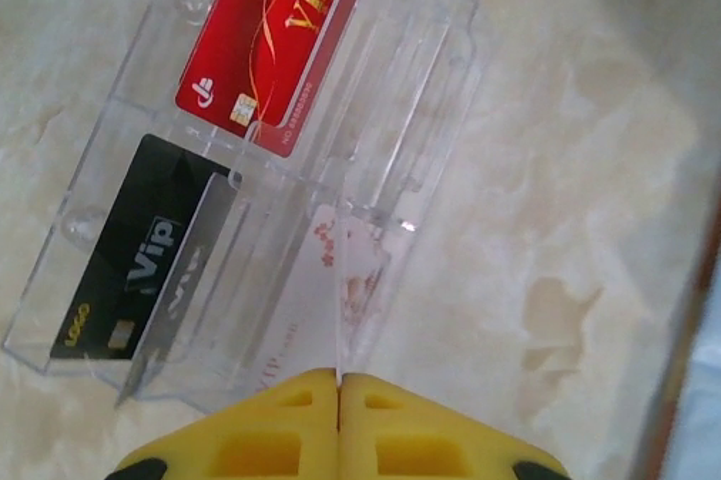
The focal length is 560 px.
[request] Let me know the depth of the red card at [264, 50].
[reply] Close to 8.4 inches.
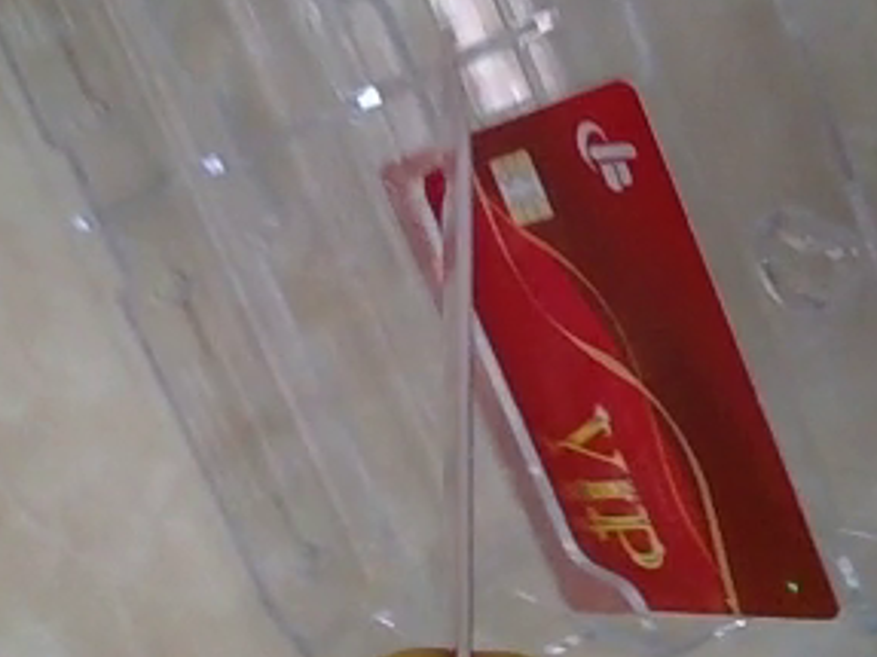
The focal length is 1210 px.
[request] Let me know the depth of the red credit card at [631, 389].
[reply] Close to 7.2 inches.
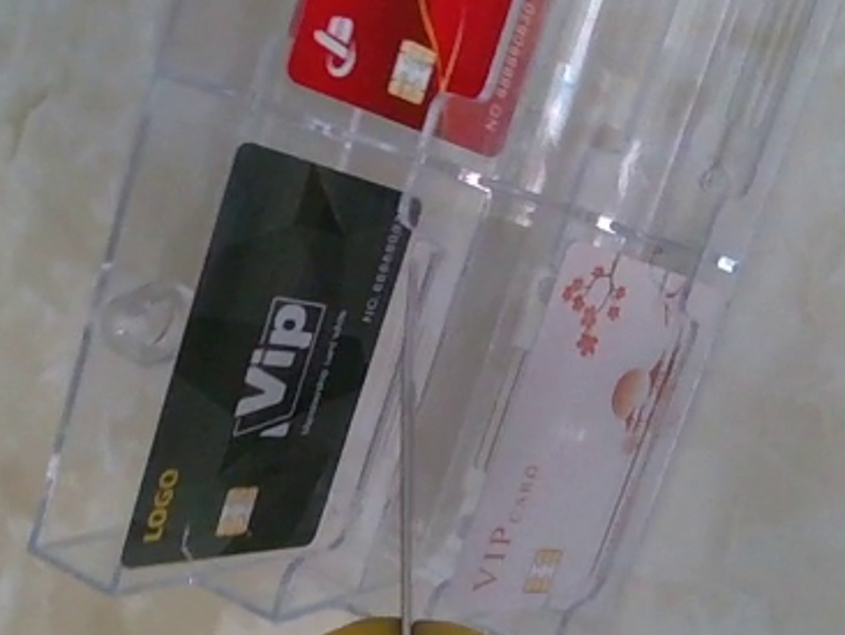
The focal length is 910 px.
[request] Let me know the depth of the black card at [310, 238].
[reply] Close to 7.1 inches.
